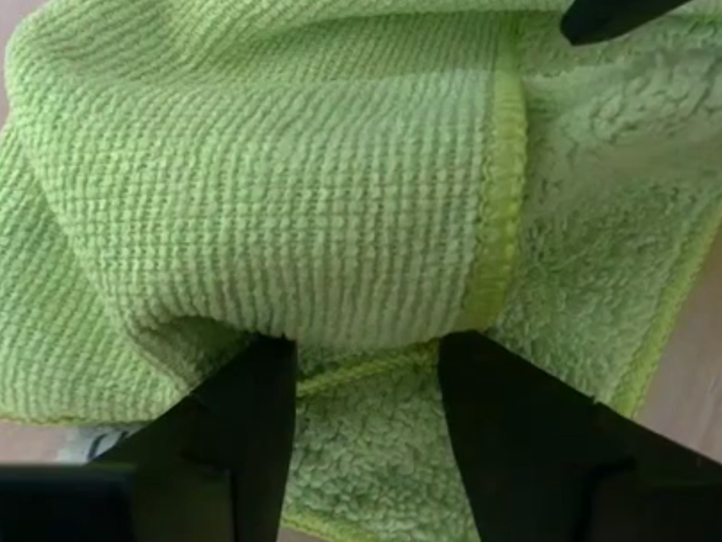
Side offset from my fingertips to the lime green towel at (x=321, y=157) in centimetres? Answer: 0.8 centimeters left to line up with the lime green towel.
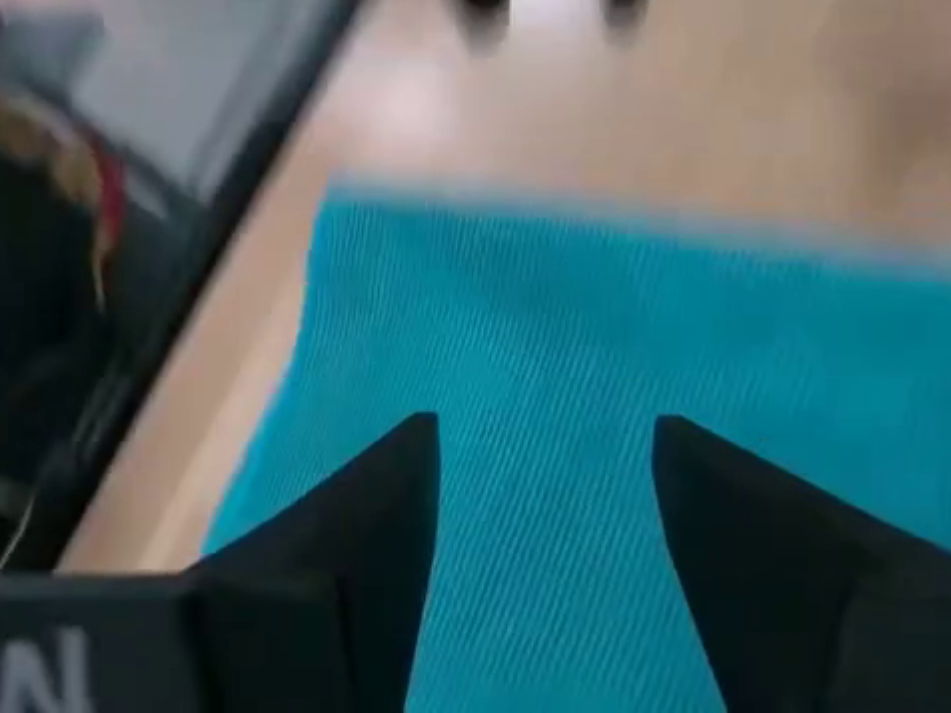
Side offset from my fingertips to the cloth at (x=920, y=382) in centimetres? Answer: 7.5 centimeters right to line up with the cloth at (x=920, y=382).
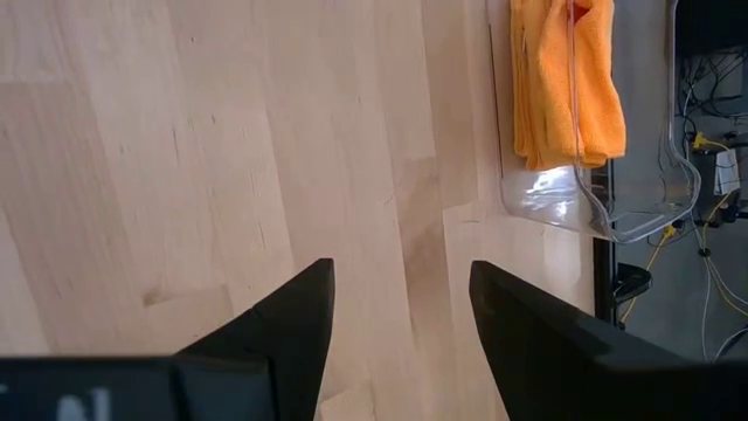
Side offset from my fingertips to the towel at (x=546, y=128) in centimetres? Answer: 13.8 centimeters right to line up with the towel.
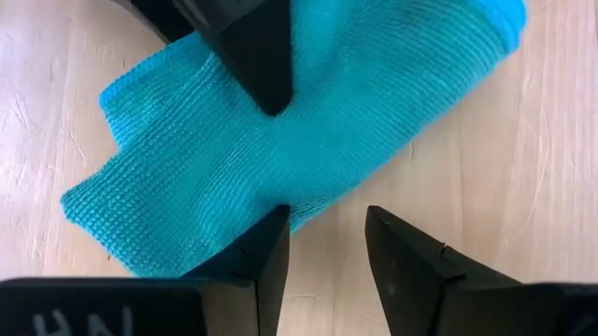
Side offset from my fingertips to the teal towel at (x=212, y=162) in centimetres? Answer: 4.6 centimeters left to line up with the teal towel.
